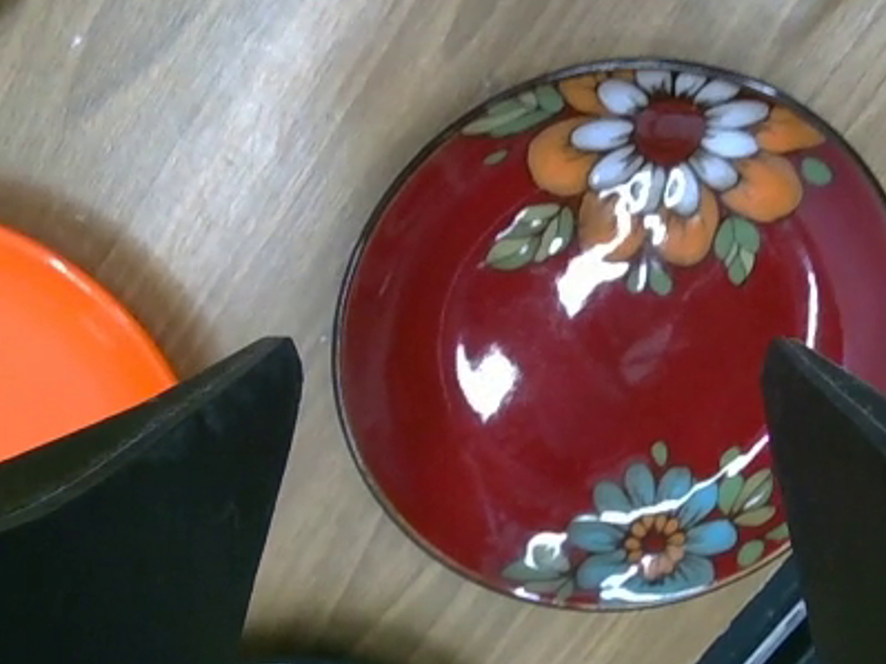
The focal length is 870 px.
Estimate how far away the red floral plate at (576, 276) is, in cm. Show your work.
Real size ≈ 15.8 cm
Edge pixels: (443, 558), (790, 100)
Size in the image = √((790 - 443)² + (558 - 100)²) = 575 px
Distance = focal length · real size / size in the image = 870 · 15.8 / 575 = 23.9 cm
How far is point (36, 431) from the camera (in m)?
0.233
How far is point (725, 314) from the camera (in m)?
0.247
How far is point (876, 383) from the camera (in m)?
0.250
